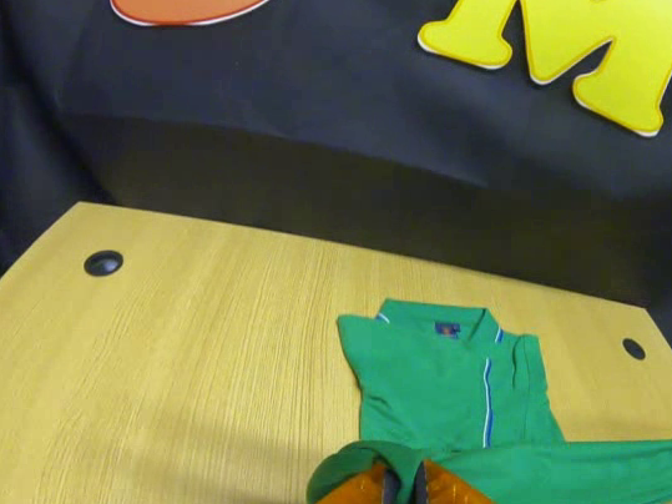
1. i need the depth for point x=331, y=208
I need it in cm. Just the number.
55.1
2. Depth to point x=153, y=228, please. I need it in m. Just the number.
0.557
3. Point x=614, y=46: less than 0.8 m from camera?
Yes.
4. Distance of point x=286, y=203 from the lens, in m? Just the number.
0.553
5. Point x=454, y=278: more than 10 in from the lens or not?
Yes.
